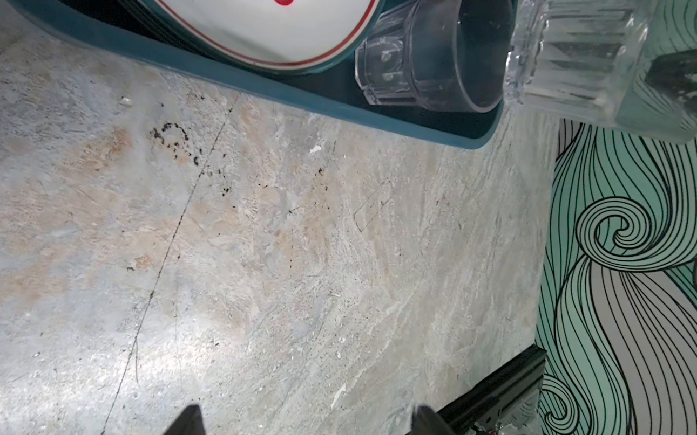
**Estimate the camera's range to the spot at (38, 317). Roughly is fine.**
It's 16 centimetres away.

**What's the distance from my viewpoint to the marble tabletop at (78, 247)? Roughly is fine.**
Around 17 centimetres.

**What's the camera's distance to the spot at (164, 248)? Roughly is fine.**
20 centimetres or so.

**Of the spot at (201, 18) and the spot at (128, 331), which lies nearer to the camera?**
The spot at (201, 18) is nearer the lens.

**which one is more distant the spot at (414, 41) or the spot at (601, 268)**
The spot at (601, 268) sits farther back.

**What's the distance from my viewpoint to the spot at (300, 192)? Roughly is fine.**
Somewhere near 27 centimetres.

